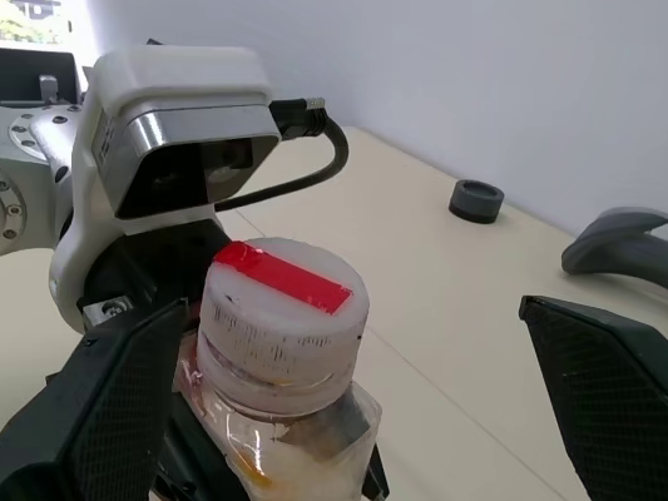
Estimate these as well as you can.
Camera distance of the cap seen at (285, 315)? 10.6 cm
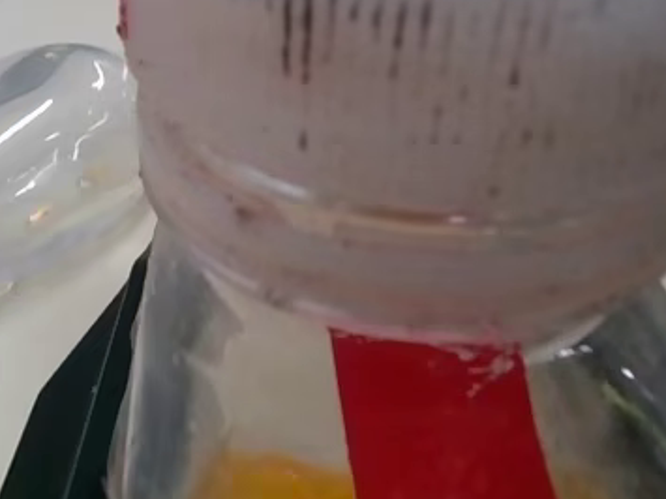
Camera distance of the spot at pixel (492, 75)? 6.8 cm
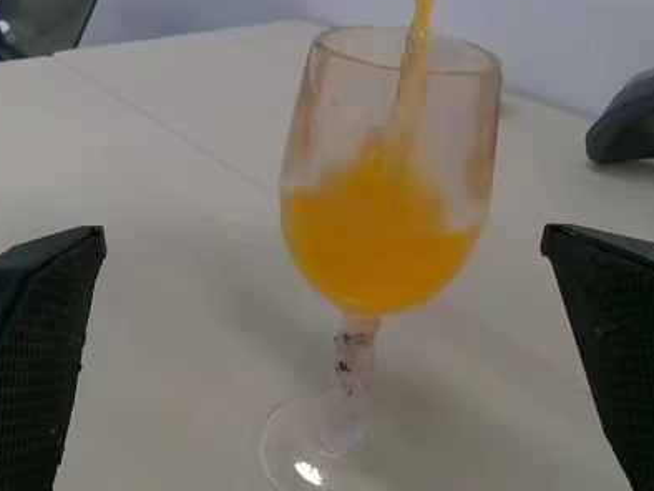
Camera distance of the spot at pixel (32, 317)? 7.2 cm
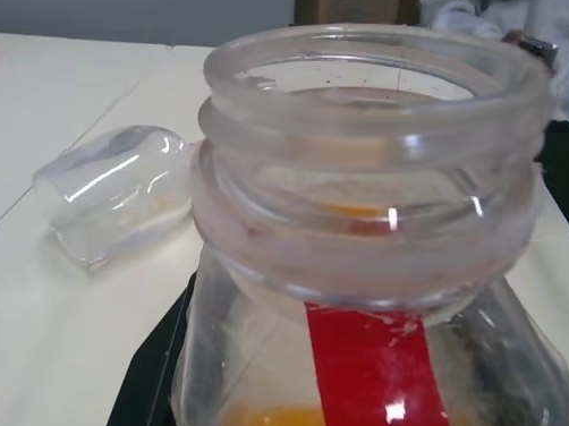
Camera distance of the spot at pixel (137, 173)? 28.5 cm
